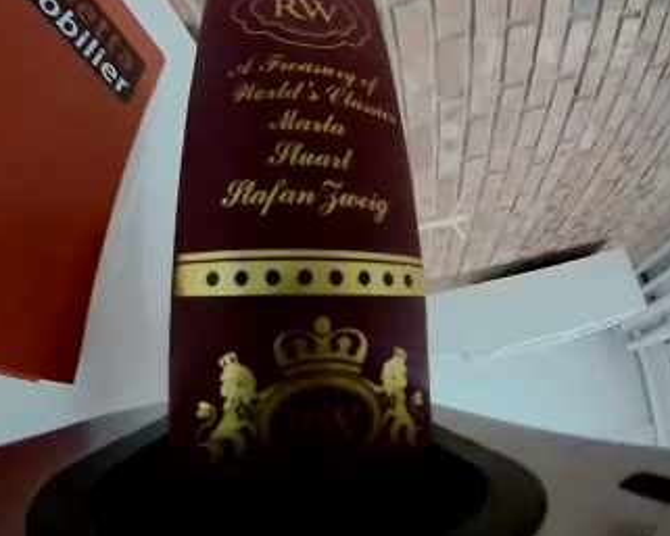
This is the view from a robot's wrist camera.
Question: Is the spot at pixel (176, 11) nearer the camera than the spot at pixel (318, 61) is? Reply YES or NO.
Answer: NO.

Question: Estimate the distance that separates the spot at pixel (493, 265) and the spot at pixel (472, 297). Measure in mm. Just the number.
Answer: 170

Question: I'm trying to figure out how much farther back the spot at pixel (493, 265) is than the spot at pixel (522, 434). Any idea (mm)? Just the number.
Answer: 1160

Question: Given the spot at pixel (472, 297) and the spot at pixel (291, 274), return the one farther from the camera.
Answer: spot at pixel (472, 297)

